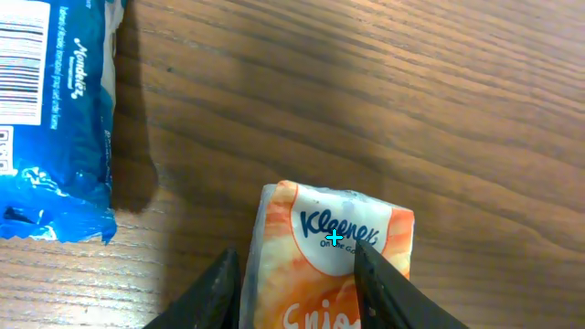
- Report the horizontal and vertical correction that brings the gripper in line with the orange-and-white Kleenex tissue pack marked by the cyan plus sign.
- Move 1.4 cm to the right and 1.1 cm up to align with the orange-and-white Kleenex tissue pack marked by the cyan plus sign.
